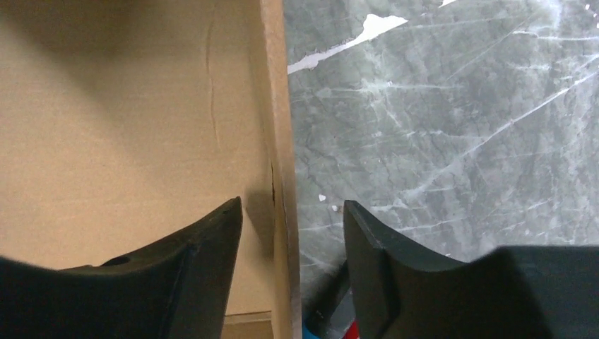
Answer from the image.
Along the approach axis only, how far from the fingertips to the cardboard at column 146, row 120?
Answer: 2.8 cm
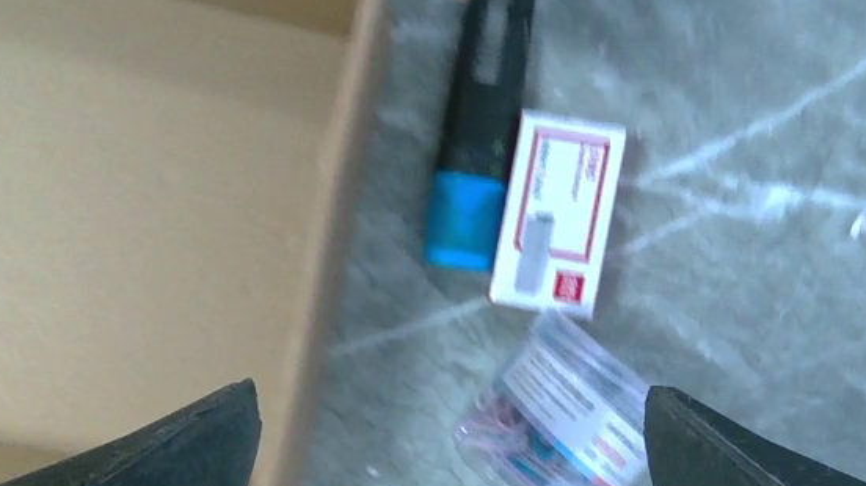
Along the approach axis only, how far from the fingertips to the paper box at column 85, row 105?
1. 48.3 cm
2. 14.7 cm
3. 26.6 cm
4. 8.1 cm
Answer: 2.
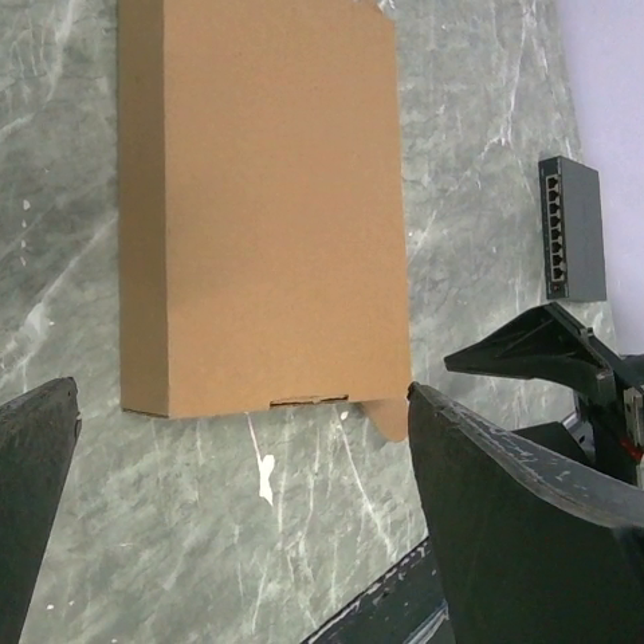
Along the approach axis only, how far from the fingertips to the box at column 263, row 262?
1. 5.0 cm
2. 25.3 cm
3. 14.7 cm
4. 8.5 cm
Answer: 3.
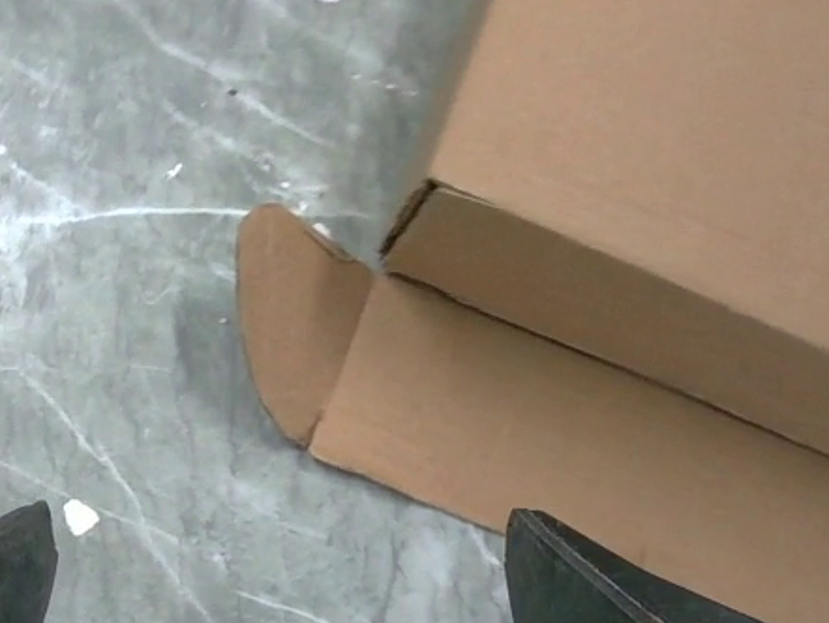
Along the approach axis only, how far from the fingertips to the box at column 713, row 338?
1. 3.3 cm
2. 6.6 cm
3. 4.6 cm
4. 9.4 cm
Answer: 2.
